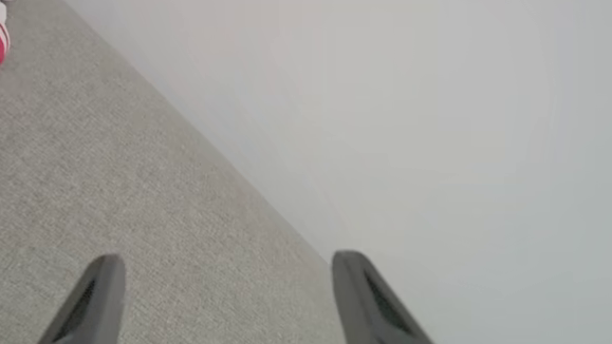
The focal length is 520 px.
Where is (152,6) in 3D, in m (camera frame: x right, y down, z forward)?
(-0.162, -0.175, 0.539)

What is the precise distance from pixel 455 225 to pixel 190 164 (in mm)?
421

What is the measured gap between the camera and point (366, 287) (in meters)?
0.091

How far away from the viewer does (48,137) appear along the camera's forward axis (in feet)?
0.879

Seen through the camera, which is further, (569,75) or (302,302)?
(569,75)

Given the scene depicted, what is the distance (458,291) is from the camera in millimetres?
749

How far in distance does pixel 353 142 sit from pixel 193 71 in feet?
0.670

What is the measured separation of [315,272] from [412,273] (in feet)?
1.095

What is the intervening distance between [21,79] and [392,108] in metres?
0.417

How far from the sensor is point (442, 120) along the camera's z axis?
617mm

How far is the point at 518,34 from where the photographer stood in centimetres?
56.9

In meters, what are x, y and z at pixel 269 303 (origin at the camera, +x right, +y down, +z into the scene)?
(-0.025, 0.088, 0.341)

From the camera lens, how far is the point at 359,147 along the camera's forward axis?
632 millimetres

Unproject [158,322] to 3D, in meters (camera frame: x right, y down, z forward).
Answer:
(-0.074, 0.076, 0.250)

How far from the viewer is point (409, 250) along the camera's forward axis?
71.3 centimetres

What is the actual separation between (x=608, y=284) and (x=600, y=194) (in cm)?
15.5

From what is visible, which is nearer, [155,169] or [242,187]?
[155,169]

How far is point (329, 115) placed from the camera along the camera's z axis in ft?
1.999

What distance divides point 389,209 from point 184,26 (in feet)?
1.103

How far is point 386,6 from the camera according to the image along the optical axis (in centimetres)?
55.0

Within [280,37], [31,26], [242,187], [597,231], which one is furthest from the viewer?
[597,231]

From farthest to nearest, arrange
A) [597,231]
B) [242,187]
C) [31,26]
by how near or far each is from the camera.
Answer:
[597,231] > [242,187] > [31,26]
